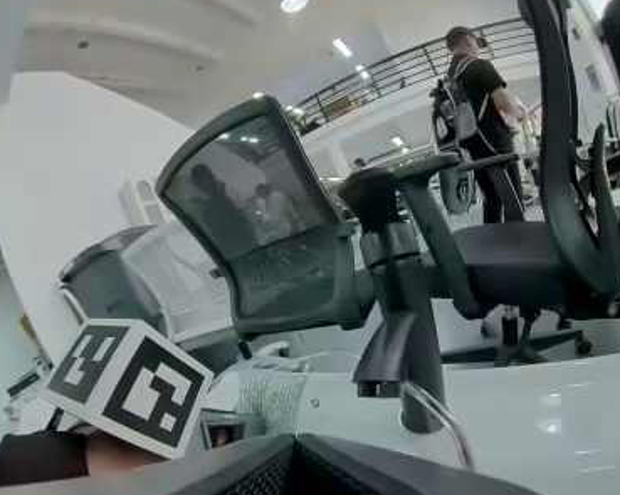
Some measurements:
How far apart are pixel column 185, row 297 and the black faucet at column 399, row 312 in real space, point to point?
My estimate is 108 cm.

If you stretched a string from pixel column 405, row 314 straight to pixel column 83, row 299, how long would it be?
Straight line: 157 cm.

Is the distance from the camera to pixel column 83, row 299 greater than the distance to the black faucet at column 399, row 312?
yes

